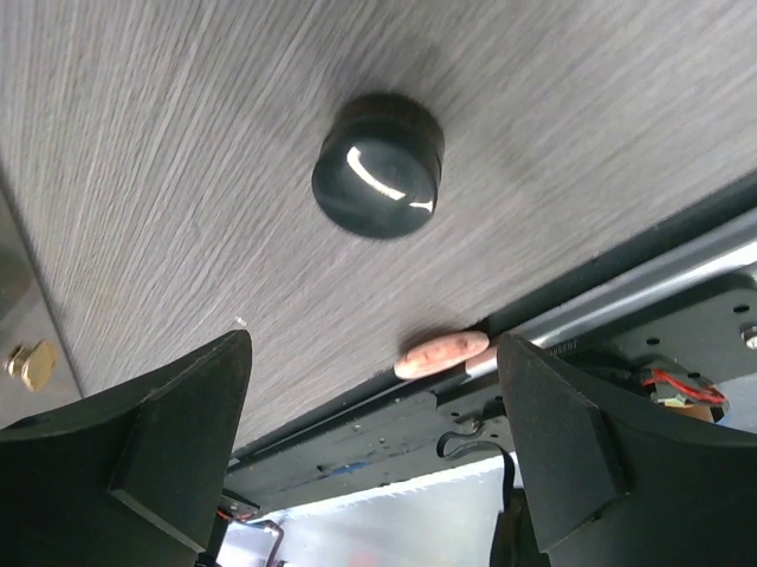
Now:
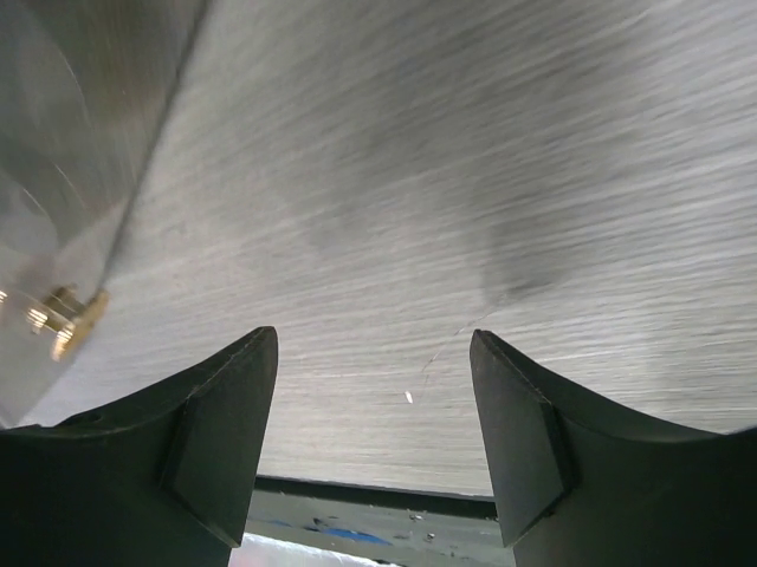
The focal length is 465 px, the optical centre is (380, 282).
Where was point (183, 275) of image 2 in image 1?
[72, 297]
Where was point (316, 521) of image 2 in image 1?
[320, 468]
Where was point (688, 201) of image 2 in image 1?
[192, 112]
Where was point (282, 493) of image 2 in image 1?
[278, 452]
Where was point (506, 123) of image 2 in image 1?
[89, 118]
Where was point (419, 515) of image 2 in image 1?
[356, 424]
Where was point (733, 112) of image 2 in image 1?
[151, 58]
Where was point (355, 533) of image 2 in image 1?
[348, 466]
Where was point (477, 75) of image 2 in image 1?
[53, 102]
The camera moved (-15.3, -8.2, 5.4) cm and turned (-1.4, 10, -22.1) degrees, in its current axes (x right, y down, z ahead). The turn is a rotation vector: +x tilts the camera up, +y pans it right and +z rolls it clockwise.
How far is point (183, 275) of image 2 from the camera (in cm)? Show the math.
Same point in image 1: (72, 297)
Lens distortion: small
With the camera's turn undone = (72, 297) rotated by (1.4, -10, 22.1) degrees = (-38, 136)
Parallax in x = -38 − 183 = -221 px
Pixels from centre = -38 − 380 = -418 px
Depth = (focal length × move right − pixels from centre × move ahead) ÷ parallax = (465 × (-15.3) − (-418) × 5.4) ÷ (-221) = (-7114.5 − (-2257.2)) ÷ (-221) = -4857.3 ÷ (-221) = 22.0 cm
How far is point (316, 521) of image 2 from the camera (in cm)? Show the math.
Same point in image 1: (320, 468)
Lens distortion: small
With the camera's turn undone = (320, 468) rotated by (1.4, -10, 22.1) degrees = (170, 411)
Parallax in x = 170 − 316 = -146 px
Pixels from centre = 170 − 380 = -210 px
Depth = (focal length × move right − pixels from centre × move ahead) ÷ parallax = (465 × (-15.3) − (-210) × 5.4) ÷ (-146) = (-7114.5 − (-1134)) ÷ (-146) = -5980.5 ÷ (-146) = 41.0 cm
